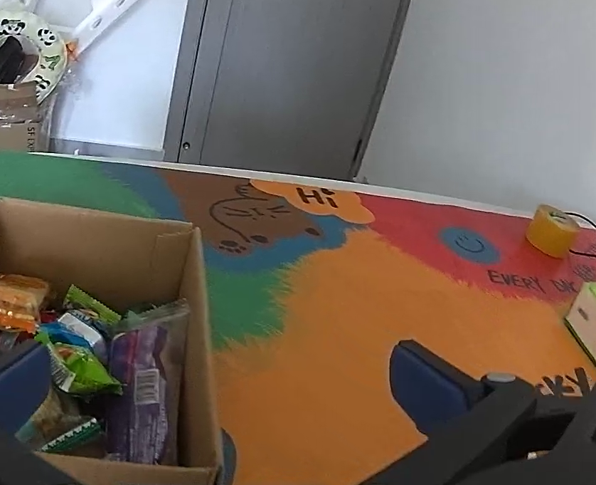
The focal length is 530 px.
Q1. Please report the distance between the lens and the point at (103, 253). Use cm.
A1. 36.4 centimeters

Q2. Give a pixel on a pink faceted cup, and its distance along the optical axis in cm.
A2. not found

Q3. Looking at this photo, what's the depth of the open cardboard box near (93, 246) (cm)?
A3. 36.0 centimeters

